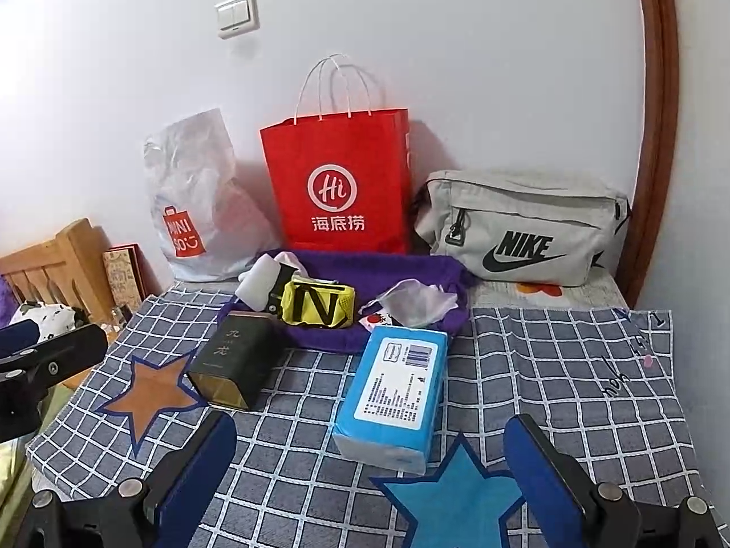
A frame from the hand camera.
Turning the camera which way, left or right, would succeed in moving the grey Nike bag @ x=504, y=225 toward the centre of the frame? right
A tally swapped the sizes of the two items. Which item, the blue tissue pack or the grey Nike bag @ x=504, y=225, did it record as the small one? the grey Nike bag
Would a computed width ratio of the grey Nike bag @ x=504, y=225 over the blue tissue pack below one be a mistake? yes
